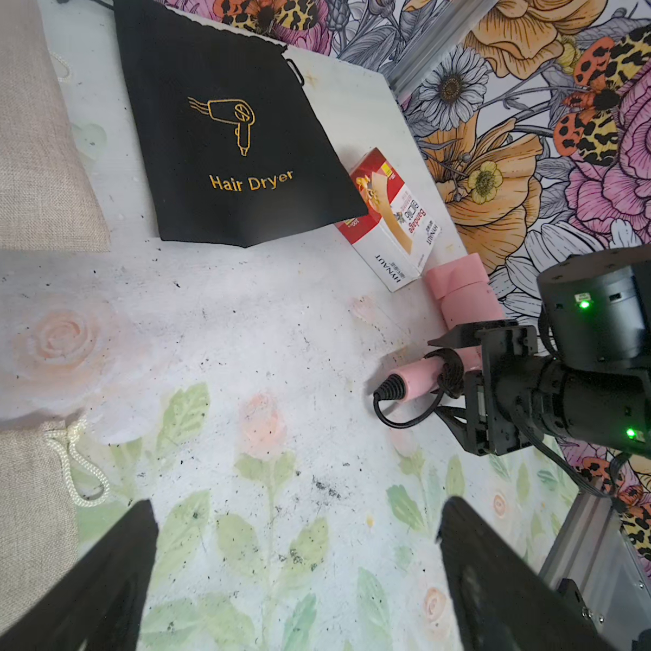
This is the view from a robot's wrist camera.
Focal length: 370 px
Q1. If this photo were rotated 180 degrees, which side would the pink hair dryer at (458,281) be on, left or right?
A1. left

Q2. Turning the photo 90 degrees so its left edge becomes the bottom, would the black pouch at (248,177) be below or above the gripper?
A2. below

Q3. Suppose the pink hair dryer at (458,281) leans over sideways onto the black pouch at (248,177). Which side of the pink hair dryer at (458,281) should be propped, left or right, camera's view?
A3. left

Q4. Trimming the picture strip by strip from its top, does the pink hair dryer at (458,281) survive longer than the black pouch at (248,177)?
A4. yes

